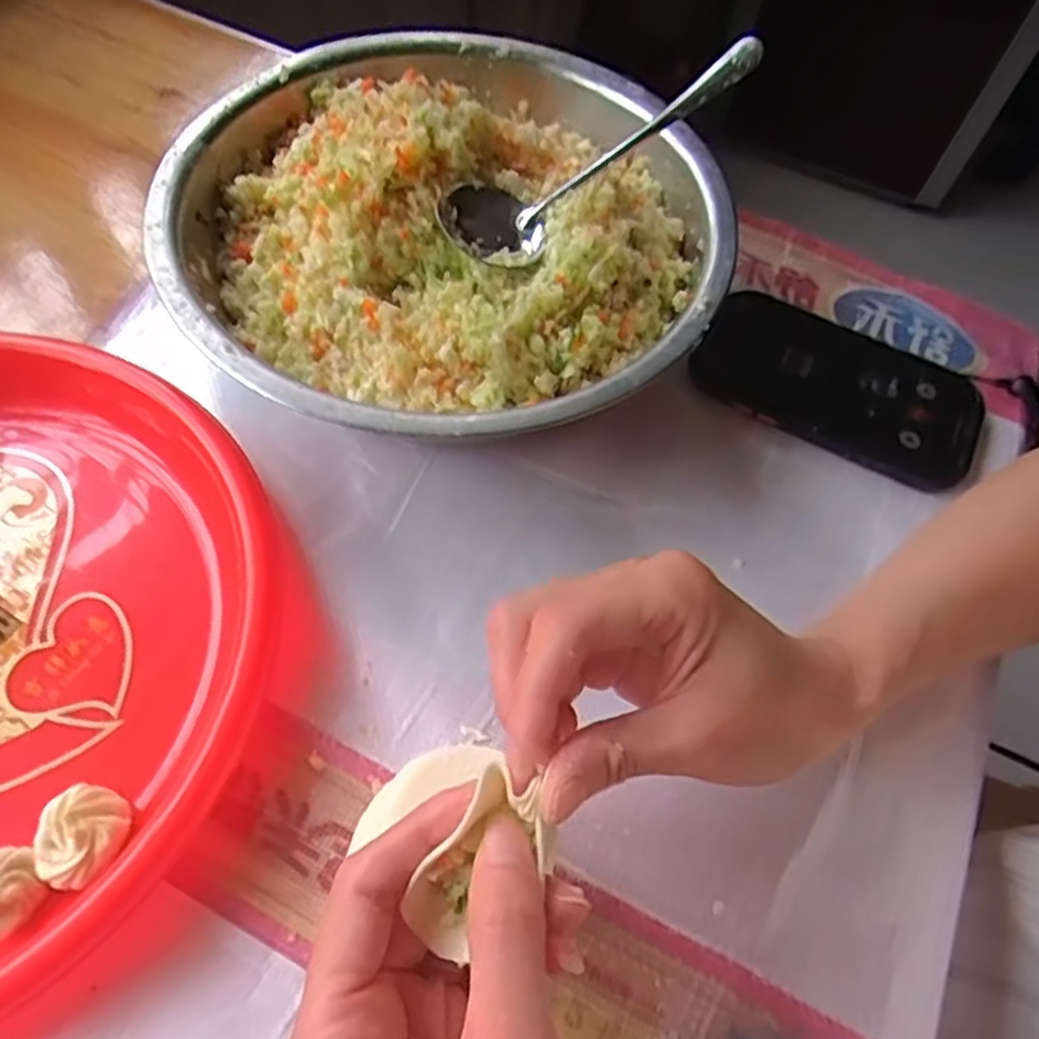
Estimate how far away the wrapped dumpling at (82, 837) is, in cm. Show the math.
Edge pixels: (80, 782), (80, 890)
Actual span parallel to the image plane ≈ 3.9 cm
Span in pixels = 890 − 782 = 108 px
Focal length ≈ 750 px
Distance = focal length × actual span / span in pixels = 750 × 3.9 / 108 = 27.1 cm
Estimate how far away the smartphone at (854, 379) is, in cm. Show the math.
Edge pixels: (703, 336), (978, 448)
Actual span parallel to the image plane ≈ 16.3 cm
Span in pixels = √((978 − 703)² + (448 − 336)²) = 297 px
Distance = focal length × actual span / span in pixels = 750 × 16.3 / 297 = 41.2 cm
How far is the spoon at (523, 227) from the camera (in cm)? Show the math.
Edge pixels: (440, 225), (762, 57)
Actual span parallel to the image plane ≈ 17.2 cm
Span in pixels = √((762 − 440)² + (225 − 57)²) = 363 px
Distance = focal length × actual span / span in pixels = 750 × 17.2 / 363 = 35.5 cm
